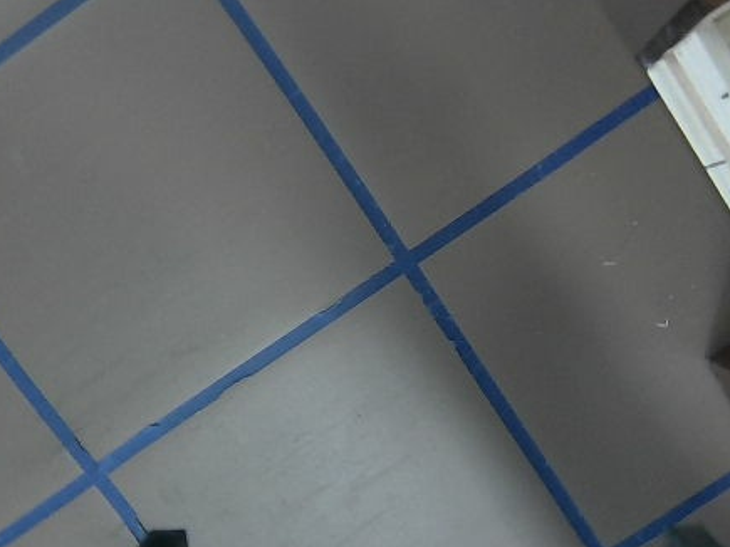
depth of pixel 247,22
47.6 centimetres
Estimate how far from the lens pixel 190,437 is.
48.8 centimetres
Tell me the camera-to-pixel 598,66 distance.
47.8 centimetres
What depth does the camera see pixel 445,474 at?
49.1 centimetres
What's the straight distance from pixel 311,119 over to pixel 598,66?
17.7 centimetres
